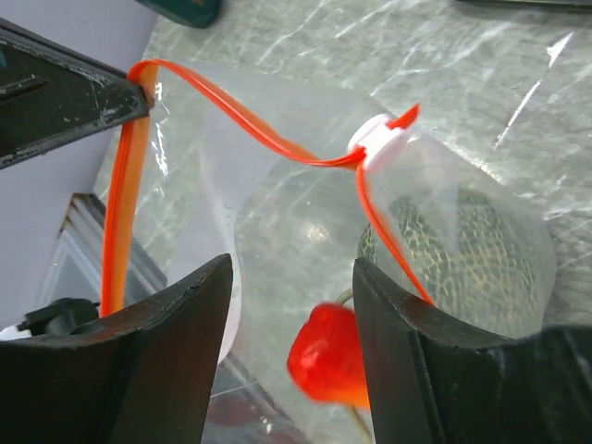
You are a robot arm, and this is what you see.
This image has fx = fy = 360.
1. Please report the distance between the lens and the spot at pixel (x=428, y=108).
~32.2 cm
2. Please report the distance between the lens and the spot at pixel (x=507, y=117).
~28.9 cm
3. Please report the distance between the lens and the spot at pixel (x=333, y=217).
~36.8 cm
4. Please report the distance between the lens and the spot at pixel (x=524, y=186).
~28.0 cm
5. Please report the distance between the lens and the spot at pixel (x=167, y=247).
~50.1 cm
6. Please report the distance between the lens and the spot at pixel (x=516, y=96).
~28.6 cm
7. Is the spot at pixel (x=185, y=422) more than 4 cm from where the picture was taken? Return a boolean.
true
8. How far apart are the spot at pixel (x=507, y=117) and the spot at pixel (x=185, y=422) in real space, point to point?
~30.7 cm
